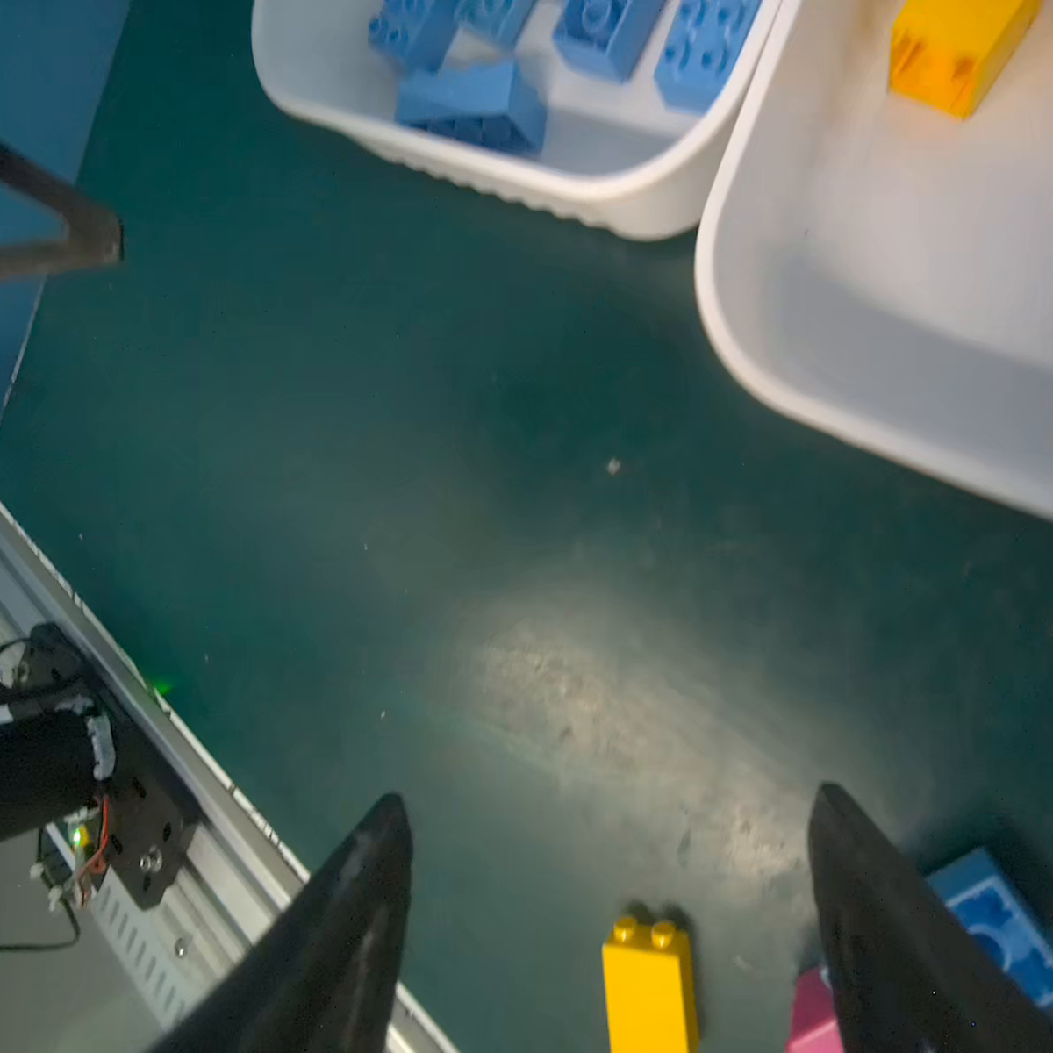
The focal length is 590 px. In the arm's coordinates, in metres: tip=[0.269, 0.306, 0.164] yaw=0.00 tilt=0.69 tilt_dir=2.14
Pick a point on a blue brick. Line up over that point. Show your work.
Blue brick: pixel (601, 34)
Spot straight below the gripper: (742, 661)
Gap right in the image ≈ -0.050 m
Gap up in the image ≈ 0.245 m
Image right, in the arm's axes = (cos(yaw), sin(yaw)) = (cos(0.00), sin(0.00)) = (1.000, 0.000)
Image up, in the arm's axes = (-sin(yaw), cos(yaw)) = (0.000, 1.000)
Move = gap right × image right + gap up × image up = -0.050 × (1.000, 0.000) + 0.245 × (0.000, 1.000) = (-0.050, 0.245) m
Target = tip + move = (0.269, 0.306) + (-0.050, 0.245) = (0.219, 0.551) m
Distance to move = √((-0.050)² + 0.245²) = 0.250 m
Already lined up (within 0.02 m)? 0.250 ≥ 0.02, so no
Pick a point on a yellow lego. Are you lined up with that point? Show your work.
Yellow lego: pixel (648, 952)
Spot straight below the gripper: (742, 661)
Gap right in the image ≈ -0.035 m
Gap up in the image ≈ -0.102 m
Image right, in the arm's axes = (cos(yaw), sin(yaw)) = (cos(0.00), sin(0.00)) = (1.000, 0.000)
Image up, in the arm's axes = (-sin(yaw), cos(yaw)) = (0.000, 1.000)
Move = gap right × image right + gap up × image up = -0.035 × (1.000, 0.000) + (-0.102) × (0.000, 1.000) = (-0.035, -0.102) m
Target = tip + move = (0.269, 0.306) + (-0.035, -0.102) = (0.234, 0.204) m
Distance to move = √((-0.035)² + (-0.102)²) = 0.108 m
Lined up (within 0.02 m)? 0.108 ≥ 0.02, so no
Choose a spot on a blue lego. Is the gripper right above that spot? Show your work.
Blue lego: pixel (975, 890)
Spot straight below the gripper: (742, 661)
Gap right in the image ≈ 0.071 m
Gap up in the image ≈ -0.056 m
Image right, in the arm's axes = (cos(yaw), sin(yaw)) = (cos(0.00), sin(0.00)) = (1.000, 0.000)
Image up, in the arm's axes = (-sin(yaw), cos(yaw)) = (0.000, 1.000)
Move = gap right × image right + gap up × image up = 0.071 × (1.000, 0.000) + (-0.056) × (0.000, 1.000) = (0.071, -0.056) m
Target = tip + move = (0.269, 0.306) + (0.071, -0.056) = (0.340, 0.250) m
Distance to move = √(0.071² + (-0.056)²) = 0.090 m
Lined up (within 0.02 m)? 0.090 ≥ 0.02, so no
